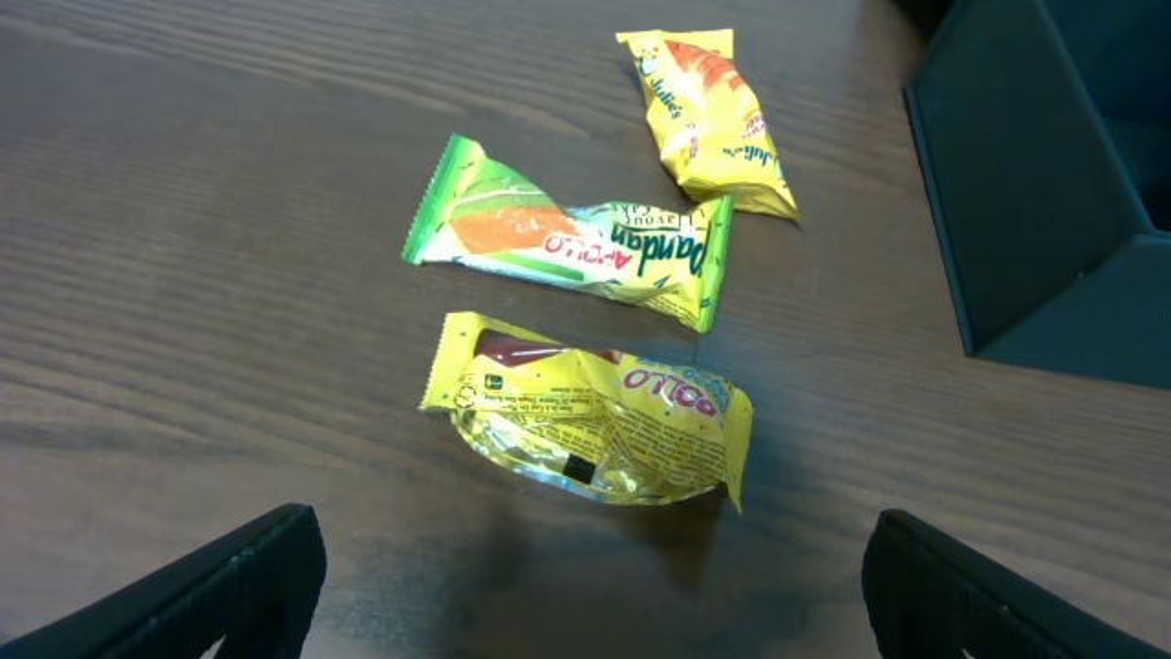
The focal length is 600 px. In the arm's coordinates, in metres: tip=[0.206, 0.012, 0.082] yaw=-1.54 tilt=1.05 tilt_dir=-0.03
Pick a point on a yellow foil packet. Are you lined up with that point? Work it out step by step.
Yellow foil packet: pixel (619, 427)
Spot straight below the gripper: (553, 623)
Offset right in the picture ≈ 0.017 m
Offset up in the picture ≈ 0.053 m
Picture right, in the arm's axes = (cos(yaw), sin(yaw)) = (cos(-1.54), sin(-1.54)) = (0.031, -1.000)
Picture up, in the arm's axes = (-sin(yaw), cos(yaw)) = (1.000, 0.031)
Move = offset right · picture right + offset up · picture up = 0.017 · (0.031, -1.000) + 0.053 · (1.000, 0.031) = (0.054, -0.015) m
Target = tip + move = (0.206, 0.012) + (0.054, -0.015) = (0.260, -0.003) m
Distance to move = √(0.054² + (-0.015)²) = 0.056 m
Lined up (within 0.02 m)? 0.056 ≥ 0.02, so no
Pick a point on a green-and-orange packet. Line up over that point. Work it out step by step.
Green-and-orange packet: pixel (632, 253)
Spot straight below the gripper: (553, 623)
Offset right in the picture ≈ 0.023 m
Offset up in the picture ≈ 0.122 m
Picture right, in the arm's axes = (cos(yaw), sin(yaw)) = (cos(-1.54), sin(-1.54)) = (0.031, -1.000)
Picture up, in the arm's axes = (-sin(yaw), cos(yaw)) = (1.000, 0.031)
Move = offset right · picture right + offset up · picture up = 0.023 · (0.031, -1.000) + 0.122 · (1.000, 0.031) = (0.123, -0.019) m
Target = tip + move = (0.206, 0.012) + (0.123, -0.019) = (0.329, -0.007) m
Distance to move = √(0.123² + (-0.019)²) = 0.124 m
Lined up before moving (within 0.02 m)? 0.124 ≥ 0.02, so no
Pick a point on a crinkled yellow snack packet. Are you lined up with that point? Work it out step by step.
Crinkled yellow snack packet: pixel (718, 152)
Spot straight below the gripper: (553, 623)
Offset right in the picture ≈ 0.062 m
Offset up in the picture ≈ 0.180 m
Picture right, in the arm's axes = (cos(yaw), sin(yaw)) = (cos(-1.54), sin(-1.54)) = (0.031, -1.000)
Picture up, in the arm's axes = (-sin(yaw), cos(yaw)) = (1.000, 0.031)
Move = offset right · picture right + offset up · picture up = 0.062 · (0.031, -1.000) + 0.180 · (1.000, 0.031) = (0.182, -0.056) m
Target = tip + move = (0.206, 0.012) + (0.182, -0.056) = (0.388, -0.044) m
Distance to move = √(0.182² + (-0.056)²) = 0.190 m
Lined up (within 0.02 m)? 0.190 ≥ 0.02, so no
